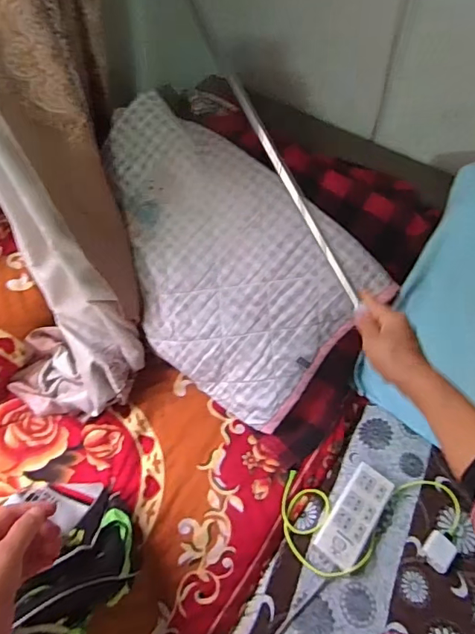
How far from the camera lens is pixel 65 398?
1024 millimetres

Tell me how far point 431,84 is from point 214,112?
1.481 ft

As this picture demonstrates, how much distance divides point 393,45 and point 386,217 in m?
0.340

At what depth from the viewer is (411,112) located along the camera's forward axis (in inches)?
39.12

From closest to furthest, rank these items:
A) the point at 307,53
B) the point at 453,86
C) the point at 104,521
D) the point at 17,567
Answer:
the point at 17,567 → the point at 104,521 → the point at 453,86 → the point at 307,53

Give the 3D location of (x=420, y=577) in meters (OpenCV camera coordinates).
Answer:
(0.319, 0.451, 0.886)

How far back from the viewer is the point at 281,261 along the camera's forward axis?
3.142 feet

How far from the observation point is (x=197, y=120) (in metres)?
1.033

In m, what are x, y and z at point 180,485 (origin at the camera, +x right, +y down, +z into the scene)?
(-0.109, 0.320, 0.963)

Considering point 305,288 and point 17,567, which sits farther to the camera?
point 305,288

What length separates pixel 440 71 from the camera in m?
0.916

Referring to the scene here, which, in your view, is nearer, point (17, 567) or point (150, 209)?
point (17, 567)

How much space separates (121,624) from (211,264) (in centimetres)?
62.2

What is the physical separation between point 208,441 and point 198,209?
0.474 metres

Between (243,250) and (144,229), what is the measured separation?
217 millimetres

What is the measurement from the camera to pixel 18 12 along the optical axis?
639 millimetres

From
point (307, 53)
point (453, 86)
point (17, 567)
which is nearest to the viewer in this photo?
point (17, 567)

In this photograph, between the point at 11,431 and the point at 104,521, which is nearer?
the point at 104,521

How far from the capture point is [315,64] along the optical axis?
1.056 m

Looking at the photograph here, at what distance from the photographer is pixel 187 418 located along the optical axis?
1056mm

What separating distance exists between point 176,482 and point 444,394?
629 mm

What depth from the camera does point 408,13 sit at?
0.881 meters

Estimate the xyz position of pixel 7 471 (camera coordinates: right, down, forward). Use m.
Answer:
(-0.436, 0.291, 0.950)
